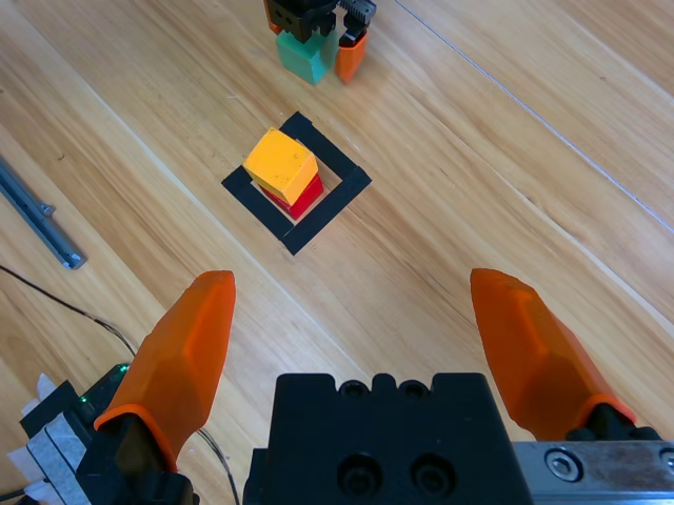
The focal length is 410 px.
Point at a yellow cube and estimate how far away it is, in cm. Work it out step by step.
Position in the image: (281, 165)
Opposite edges: (256, 147), (307, 184)
Span in pixels = sqrt((307 - 256)**2 + (184 - 147)**2) = 63 px
Real span ~ 4.8 cm
Depth = focal length * real span / span in pixels = 410 * 4.8 / 63 = 31.2 cm
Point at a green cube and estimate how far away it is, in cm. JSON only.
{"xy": [310, 60], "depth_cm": 36.9}
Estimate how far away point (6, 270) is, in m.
0.394
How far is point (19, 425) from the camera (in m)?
0.371
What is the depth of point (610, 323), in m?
0.358
